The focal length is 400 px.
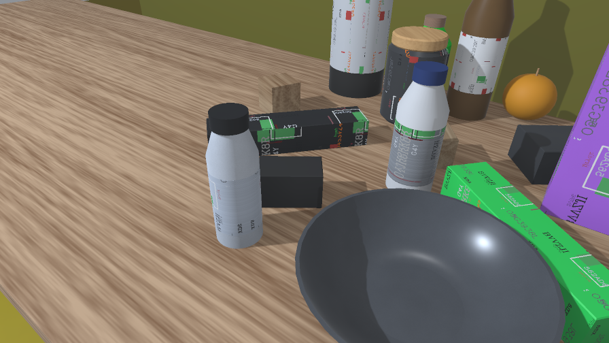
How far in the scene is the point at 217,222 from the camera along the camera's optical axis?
0.341m

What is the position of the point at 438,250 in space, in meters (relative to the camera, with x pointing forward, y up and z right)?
(0.336, -0.067, 0.113)

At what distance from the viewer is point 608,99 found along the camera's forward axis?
1.063ft

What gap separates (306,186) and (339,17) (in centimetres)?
31.5

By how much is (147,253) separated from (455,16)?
81.1cm

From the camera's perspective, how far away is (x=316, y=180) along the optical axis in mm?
378

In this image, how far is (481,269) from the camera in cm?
31.4

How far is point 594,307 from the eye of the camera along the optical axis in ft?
0.842

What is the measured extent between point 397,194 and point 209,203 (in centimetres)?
18.4

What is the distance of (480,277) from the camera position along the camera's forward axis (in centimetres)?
31.1

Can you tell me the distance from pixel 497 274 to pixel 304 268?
0.149 m

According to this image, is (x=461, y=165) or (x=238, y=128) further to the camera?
(x=461, y=165)

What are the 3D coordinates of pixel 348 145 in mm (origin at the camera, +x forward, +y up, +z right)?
(499, 33, 55)

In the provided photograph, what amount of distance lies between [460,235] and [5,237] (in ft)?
1.300

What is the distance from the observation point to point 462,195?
37.7cm

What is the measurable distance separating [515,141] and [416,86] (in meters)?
0.187

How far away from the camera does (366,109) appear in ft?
1.952

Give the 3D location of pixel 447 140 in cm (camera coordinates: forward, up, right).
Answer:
(44.1, 3.4, 15.8)

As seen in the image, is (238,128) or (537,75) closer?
(238,128)

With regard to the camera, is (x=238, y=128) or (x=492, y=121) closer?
(x=238, y=128)

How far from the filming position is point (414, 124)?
1.214 feet

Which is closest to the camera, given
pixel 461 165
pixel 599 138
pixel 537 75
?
pixel 599 138

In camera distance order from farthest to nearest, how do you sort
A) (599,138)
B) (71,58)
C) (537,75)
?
1. (71,58)
2. (537,75)
3. (599,138)
